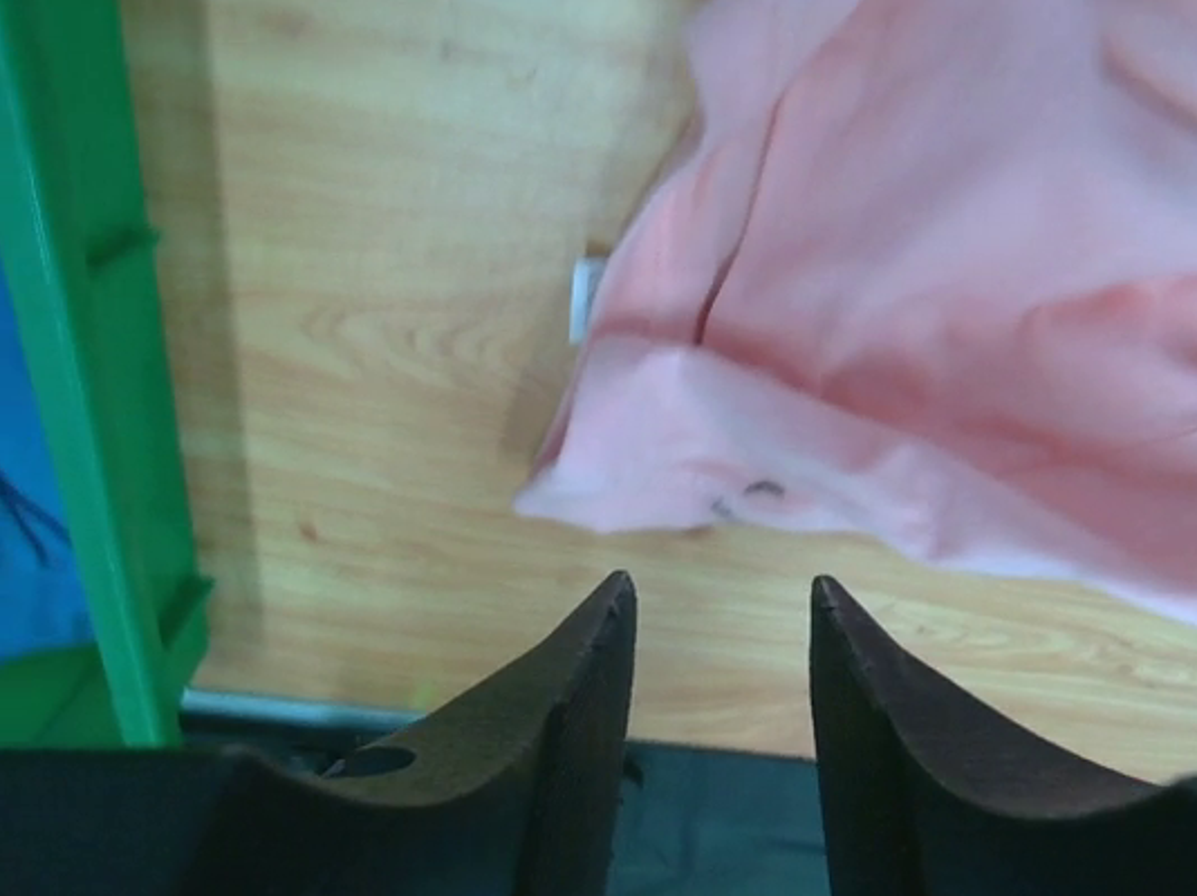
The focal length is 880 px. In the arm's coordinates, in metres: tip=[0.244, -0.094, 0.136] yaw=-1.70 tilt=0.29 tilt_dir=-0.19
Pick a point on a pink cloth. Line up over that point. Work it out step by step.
Pink cloth: pixel (1023, 265)
Spot straight below the gripper: (718, 314)
Gap right in the image: about 0.087 m
Gap up in the image: about 0.014 m
Image right, in the arm's axes = (cos(yaw), sin(yaw)) = (cos(-1.70), sin(-1.70)) = (-0.129, -0.992)
Image up, in the arm's axes = (-sin(yaw), cos(yaw)) = (0.992, -0.129)
Move = gap right * image right + gap up * image up = 0.087 * (-0.129, -0.992) + 0.014 * (0.992, -0.129) = (0.003, -0.088) m
Goal = tip + move = (0.244, -0.094) + (0.003, -0.088) = (0.247, -0.182) m
Length of the move = sqrt(0.003^2 + (-0.088)^2) = 0.088 m
Lined up before moving (within 0.02 m)? 0.088 >= 0.02, so no
